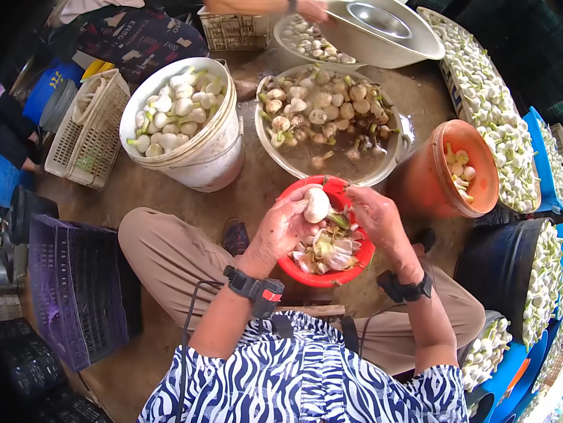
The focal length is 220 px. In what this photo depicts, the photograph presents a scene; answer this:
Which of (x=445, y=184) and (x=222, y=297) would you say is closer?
(x=222, y=297)

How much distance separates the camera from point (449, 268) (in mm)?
727

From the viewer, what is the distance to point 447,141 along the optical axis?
22.96 inches

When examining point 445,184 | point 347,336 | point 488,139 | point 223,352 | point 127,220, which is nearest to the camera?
point 223,352

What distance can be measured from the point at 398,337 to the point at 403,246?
25.8cm

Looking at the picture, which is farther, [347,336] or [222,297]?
[347,336]

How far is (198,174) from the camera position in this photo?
560mm

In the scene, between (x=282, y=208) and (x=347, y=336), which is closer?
(x=282, y=208)

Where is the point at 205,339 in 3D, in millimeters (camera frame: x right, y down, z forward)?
(-135, 214, 303)

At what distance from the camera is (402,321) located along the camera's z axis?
0.41 meters

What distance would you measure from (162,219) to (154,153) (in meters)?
0.20

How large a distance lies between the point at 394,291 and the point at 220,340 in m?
0.32

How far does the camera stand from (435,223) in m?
0.79

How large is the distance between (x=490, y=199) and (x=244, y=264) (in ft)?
2.53

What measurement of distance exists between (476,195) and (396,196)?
1.097ft

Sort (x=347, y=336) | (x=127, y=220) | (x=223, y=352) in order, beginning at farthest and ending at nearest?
1. (x=347, y=336)
2. (x=127, y=220)
3. (x=223, y=352)

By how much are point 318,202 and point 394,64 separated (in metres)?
0.57

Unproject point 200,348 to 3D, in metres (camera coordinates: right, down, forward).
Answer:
(-0.146, 0.233, 0.300)

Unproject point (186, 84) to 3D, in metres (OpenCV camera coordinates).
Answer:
(-0.253, -0.327, 0.450)

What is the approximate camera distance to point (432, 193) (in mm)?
536

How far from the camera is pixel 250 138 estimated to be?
0.81 m

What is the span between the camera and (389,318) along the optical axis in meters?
0.42

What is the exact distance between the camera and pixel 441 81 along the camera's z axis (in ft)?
3.13
